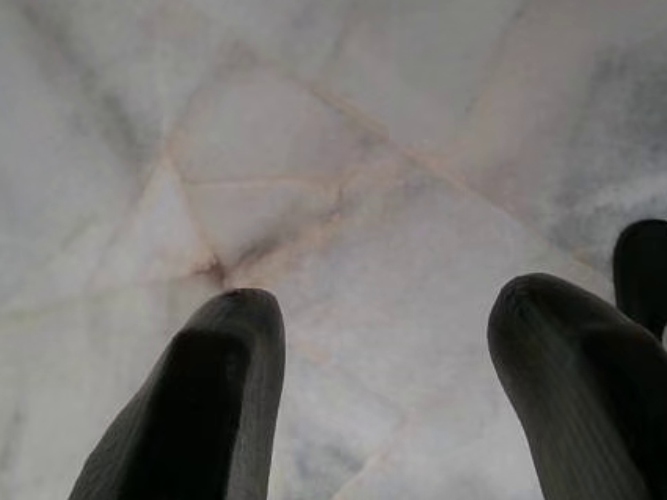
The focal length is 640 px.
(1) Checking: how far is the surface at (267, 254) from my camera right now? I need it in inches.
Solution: Roughly 28.3 in.
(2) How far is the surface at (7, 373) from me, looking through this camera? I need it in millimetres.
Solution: 820 mm, roughly.
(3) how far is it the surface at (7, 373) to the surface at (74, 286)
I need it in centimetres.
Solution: 15.8 cm
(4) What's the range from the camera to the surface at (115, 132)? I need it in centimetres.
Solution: Around 76.0 cm.
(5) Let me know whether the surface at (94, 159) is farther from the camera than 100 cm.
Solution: No
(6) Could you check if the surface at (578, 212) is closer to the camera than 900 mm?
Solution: Yes
